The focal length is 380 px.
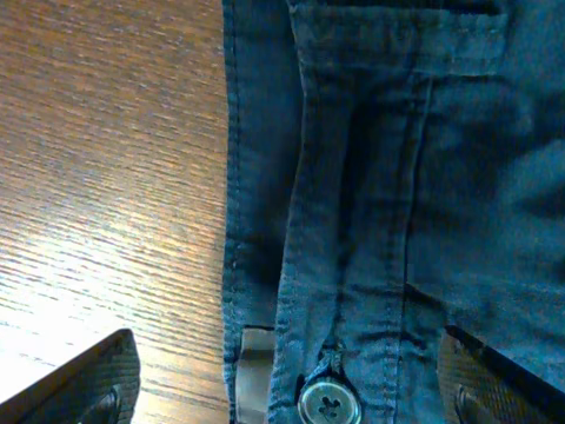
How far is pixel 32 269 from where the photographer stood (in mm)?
125

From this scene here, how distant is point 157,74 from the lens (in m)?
0.10

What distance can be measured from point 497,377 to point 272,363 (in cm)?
6.8

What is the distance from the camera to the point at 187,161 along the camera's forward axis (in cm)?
10.8

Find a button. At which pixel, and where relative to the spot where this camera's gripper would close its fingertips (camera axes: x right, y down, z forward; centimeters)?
(324, 402), offset (1.2, 2.5, 2.3)

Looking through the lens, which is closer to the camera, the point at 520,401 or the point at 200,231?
the point at 520,401

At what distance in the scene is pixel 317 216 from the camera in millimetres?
106

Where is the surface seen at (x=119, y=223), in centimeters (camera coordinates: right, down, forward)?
(-4.9, 0.3, 11.6)

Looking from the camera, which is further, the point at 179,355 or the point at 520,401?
the point at 179,355

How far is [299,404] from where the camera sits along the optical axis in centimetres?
11.8

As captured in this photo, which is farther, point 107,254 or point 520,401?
point 107,254

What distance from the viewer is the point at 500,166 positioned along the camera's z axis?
99 mm

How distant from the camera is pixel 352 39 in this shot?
9.1cm

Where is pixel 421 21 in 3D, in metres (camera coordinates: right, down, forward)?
(0.033, -0.045, 0.088)

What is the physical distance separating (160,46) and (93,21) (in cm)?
1.9

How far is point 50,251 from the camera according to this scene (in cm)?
12.2

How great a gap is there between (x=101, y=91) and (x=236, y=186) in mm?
45

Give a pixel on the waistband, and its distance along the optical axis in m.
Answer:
(407, 42), 0.091 m
